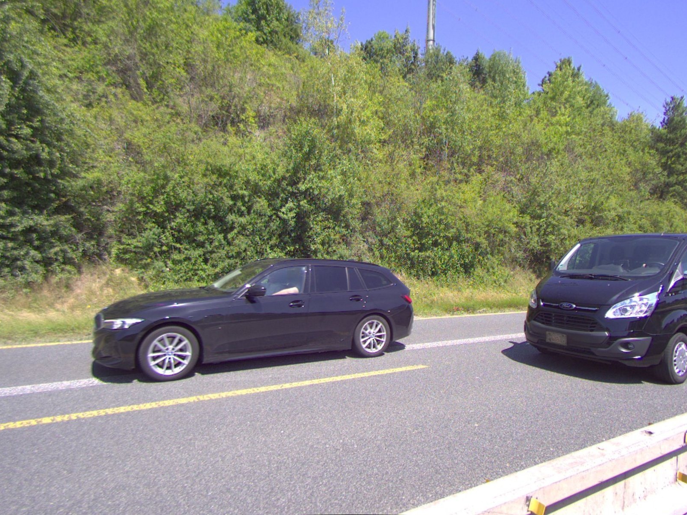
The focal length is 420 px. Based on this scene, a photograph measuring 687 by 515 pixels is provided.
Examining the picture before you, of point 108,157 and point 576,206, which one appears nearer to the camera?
point 108,157

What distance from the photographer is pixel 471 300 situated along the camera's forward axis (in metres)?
12.8

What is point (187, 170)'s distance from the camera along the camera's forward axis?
38.5 feet

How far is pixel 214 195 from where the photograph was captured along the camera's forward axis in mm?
12115

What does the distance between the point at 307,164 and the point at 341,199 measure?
5.05 ft

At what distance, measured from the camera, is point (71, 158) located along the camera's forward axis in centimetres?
1109

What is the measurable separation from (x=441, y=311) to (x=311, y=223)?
692cm

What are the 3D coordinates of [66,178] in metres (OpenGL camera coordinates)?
(-6.52, 1.79, -10.19)

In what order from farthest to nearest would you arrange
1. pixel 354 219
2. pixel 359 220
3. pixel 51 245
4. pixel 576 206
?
pixel 576 206 → pixel 359 220 → pixel 354 219 → pixel 51 245

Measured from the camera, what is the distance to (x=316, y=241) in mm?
13372

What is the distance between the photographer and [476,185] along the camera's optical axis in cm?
2058

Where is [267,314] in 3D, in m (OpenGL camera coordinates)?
(-1.01, -0.74, -5.72)

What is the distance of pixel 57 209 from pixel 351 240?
26.8 feet

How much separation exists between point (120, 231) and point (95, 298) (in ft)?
7.67

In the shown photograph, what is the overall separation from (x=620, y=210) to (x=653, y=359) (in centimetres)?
2034

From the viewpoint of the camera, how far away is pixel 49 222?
33.1 feet

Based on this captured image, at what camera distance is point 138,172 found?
36.9ft

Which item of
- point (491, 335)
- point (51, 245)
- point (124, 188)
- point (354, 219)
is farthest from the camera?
point (354, 219)

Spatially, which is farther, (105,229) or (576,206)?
(576,206)

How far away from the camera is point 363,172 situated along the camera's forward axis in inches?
603

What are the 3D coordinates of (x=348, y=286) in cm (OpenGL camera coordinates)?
(10, -48, -729)

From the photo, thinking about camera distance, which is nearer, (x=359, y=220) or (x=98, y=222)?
(x=98, y=222)

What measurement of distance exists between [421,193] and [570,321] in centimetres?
1021
